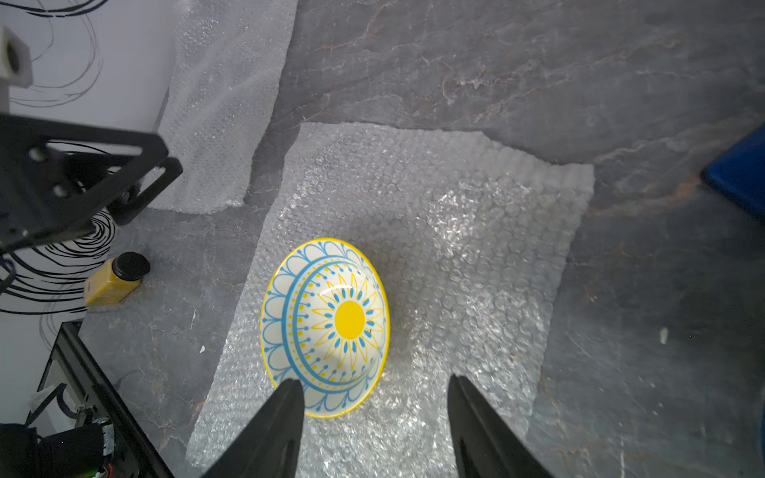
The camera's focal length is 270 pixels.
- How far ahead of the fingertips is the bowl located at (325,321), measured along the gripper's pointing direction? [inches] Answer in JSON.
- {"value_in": 5}
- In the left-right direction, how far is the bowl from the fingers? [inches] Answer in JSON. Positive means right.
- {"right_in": -2}
